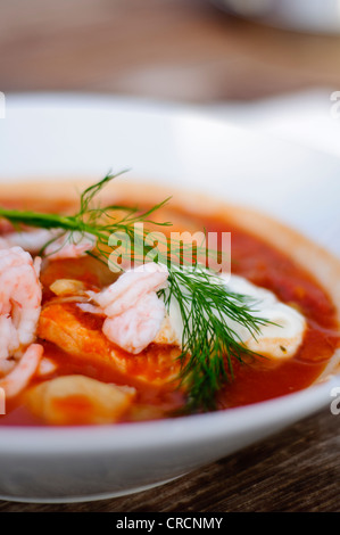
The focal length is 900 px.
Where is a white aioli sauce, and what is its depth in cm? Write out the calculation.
Location: (258, 307)
Opposite edges: (167, 317), (305, 326)
Size in the image = √((305 − 167)² + (326 − 317)²) = 138 px
True size ≈ 4.8 cm
Distance from the camera = focal length × true size / size in the image = 900 × 4.8 / 138 = 31.3 cm
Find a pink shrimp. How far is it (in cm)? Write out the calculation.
Location: (133, 307)
Opposite edges: (119, 346), (150, 263)
Size in the image = √((150 − 119)² + (346 − 263)²) = 89 px
True size ≈ 2.9 cm
Distance from the camera = focal length × true size / size in the image = 900 × 2.9 / 89 = 29.3 cm
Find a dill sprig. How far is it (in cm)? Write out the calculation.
Location: (209, 331)
Opposite edges: (204, 268), (213, 409)
Size in the image = √((213 − 204)² + (409 − 268)²) = 141 px
True size ≈ 4.6 cm
Distance from the camera = focal length × true size / size in the image = 900 × 4.6 / 141 = 29.4 cm
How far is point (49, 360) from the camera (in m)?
0.292
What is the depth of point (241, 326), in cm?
30.5
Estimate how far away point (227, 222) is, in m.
0.394
